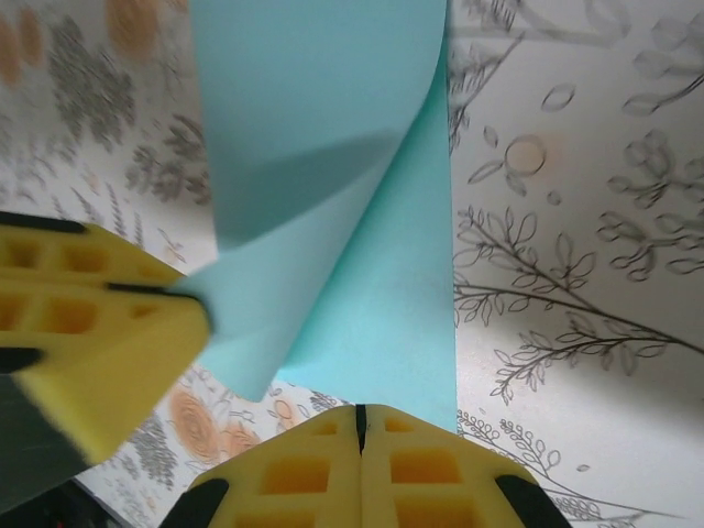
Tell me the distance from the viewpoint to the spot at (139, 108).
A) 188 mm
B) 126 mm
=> A
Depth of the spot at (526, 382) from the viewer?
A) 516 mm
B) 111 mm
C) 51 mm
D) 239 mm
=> B
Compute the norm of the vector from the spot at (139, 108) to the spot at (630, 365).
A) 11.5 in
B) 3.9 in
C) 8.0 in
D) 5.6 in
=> C
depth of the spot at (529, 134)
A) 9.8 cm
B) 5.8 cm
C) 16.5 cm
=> A
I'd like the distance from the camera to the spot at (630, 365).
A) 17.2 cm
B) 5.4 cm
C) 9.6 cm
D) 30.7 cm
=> C
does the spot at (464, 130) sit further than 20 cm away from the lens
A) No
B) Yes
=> A
